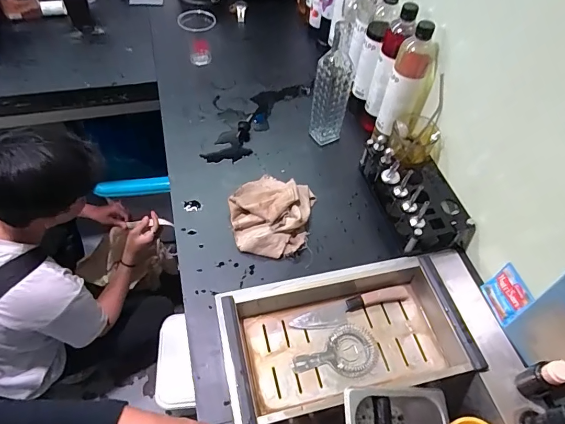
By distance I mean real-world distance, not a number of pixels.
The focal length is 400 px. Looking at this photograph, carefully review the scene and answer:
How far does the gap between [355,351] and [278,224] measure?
25.4 cm

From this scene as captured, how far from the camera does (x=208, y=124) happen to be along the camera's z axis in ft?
3.006

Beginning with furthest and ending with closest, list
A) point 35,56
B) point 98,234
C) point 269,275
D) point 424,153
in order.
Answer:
point 98,234 → point 35,56 → point 424,153 → point 269,275

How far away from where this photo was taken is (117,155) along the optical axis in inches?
53.80

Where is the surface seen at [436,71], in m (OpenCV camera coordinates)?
(0.287, -0.261, 0.740)

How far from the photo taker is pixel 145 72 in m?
1.023

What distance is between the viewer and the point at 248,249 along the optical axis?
2.333 ft

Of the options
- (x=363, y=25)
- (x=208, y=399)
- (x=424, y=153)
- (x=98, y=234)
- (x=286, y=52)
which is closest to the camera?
(x=208, y=399)

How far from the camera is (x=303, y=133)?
0.909 meters

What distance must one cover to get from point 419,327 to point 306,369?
21.6 cm

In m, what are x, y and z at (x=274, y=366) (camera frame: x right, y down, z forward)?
(-0.012, 0.253, 0.644)

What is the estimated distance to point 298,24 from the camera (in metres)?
1.253

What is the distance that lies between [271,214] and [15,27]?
3.035ft

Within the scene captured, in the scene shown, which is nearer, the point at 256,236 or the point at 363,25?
the point at 256,236

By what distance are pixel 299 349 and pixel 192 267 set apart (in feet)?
0.764

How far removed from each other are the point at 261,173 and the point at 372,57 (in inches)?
13.65

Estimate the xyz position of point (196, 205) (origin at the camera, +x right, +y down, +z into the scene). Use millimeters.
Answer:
(-169, -12, 782)

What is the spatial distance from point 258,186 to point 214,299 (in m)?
0.237

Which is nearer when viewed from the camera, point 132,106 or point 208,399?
point 208,399

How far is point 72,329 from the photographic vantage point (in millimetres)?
1031

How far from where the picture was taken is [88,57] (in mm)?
1012

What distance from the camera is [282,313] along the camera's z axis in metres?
0.701

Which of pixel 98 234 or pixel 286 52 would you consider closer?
pixel 286 52
